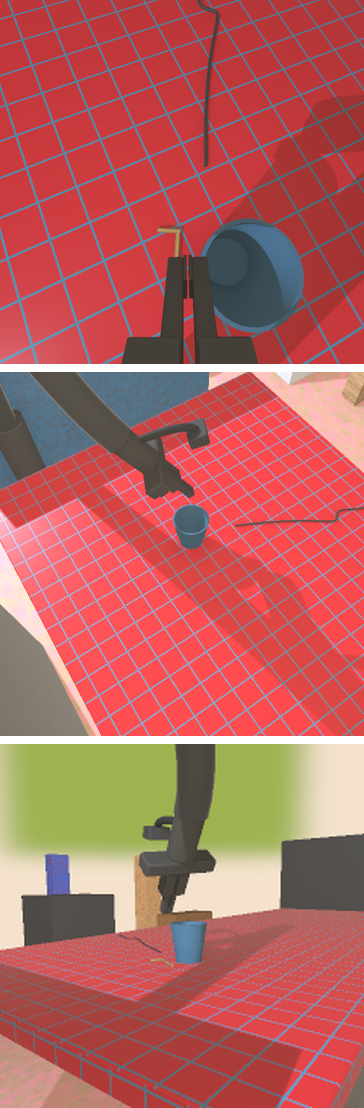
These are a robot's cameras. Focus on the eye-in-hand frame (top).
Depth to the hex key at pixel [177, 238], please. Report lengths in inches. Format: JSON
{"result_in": 8.9}
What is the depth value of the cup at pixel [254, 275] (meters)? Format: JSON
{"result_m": 0.207}
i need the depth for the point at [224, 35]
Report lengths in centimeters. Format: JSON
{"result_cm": 29.7}
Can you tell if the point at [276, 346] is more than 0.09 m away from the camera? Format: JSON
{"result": true}
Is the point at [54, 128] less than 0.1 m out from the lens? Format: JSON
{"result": false}
